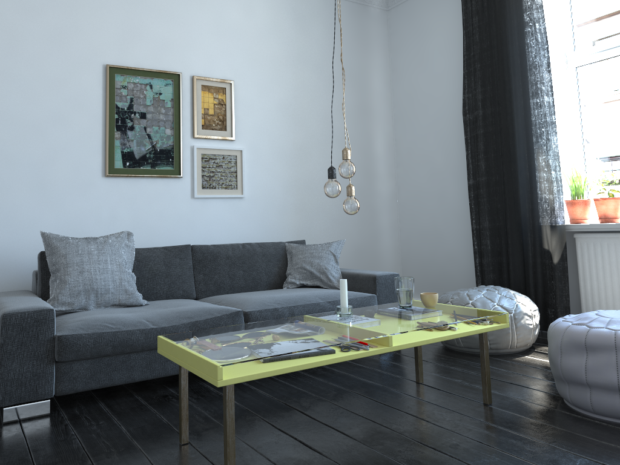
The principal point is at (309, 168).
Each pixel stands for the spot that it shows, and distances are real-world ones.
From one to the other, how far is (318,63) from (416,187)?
148 cm

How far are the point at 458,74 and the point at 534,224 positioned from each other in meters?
1.50

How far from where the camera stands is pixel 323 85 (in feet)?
16.1

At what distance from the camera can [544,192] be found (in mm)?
3778

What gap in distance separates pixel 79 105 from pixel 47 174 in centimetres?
53

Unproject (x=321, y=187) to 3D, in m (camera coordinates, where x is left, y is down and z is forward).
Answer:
(-0.11, 0.16, 4.77)

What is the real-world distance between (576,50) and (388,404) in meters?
3.25

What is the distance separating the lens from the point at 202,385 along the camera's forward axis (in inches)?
111

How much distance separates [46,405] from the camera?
2.42 m

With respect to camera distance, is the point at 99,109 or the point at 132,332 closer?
the point at 132,332

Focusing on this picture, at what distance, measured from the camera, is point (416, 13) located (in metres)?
5.10

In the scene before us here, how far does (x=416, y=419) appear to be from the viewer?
222cm

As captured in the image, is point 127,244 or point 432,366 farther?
point 127,244

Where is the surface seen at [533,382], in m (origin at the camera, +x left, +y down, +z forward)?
(-1.11, 1.07, 2.66)

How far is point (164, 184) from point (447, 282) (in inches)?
100

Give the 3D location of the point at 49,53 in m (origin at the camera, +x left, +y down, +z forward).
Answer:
(1.78, -0.79, 3.66)

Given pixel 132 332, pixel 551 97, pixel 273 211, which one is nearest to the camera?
pixel 132 332

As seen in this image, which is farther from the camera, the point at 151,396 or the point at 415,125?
the point at 415,125

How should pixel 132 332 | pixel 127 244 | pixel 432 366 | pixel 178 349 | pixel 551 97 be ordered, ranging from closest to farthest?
pixel 178 349 < pixel 132 332 < pixel 432 366 < pixel 127 244 < pixel 551 97

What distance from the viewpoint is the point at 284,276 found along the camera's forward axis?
3.95 metres

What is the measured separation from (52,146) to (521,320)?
127 inches

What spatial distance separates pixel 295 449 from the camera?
1.96 meters

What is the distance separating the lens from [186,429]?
2051 mm
